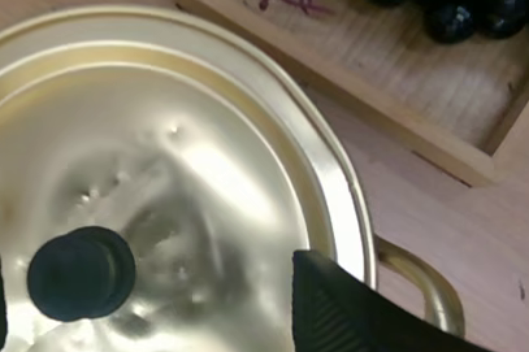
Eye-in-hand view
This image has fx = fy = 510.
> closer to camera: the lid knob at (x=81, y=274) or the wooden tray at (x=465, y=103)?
The lid knob.
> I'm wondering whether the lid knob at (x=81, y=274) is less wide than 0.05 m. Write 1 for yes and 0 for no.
1
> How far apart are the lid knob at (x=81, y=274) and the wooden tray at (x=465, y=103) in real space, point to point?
0.175 m.
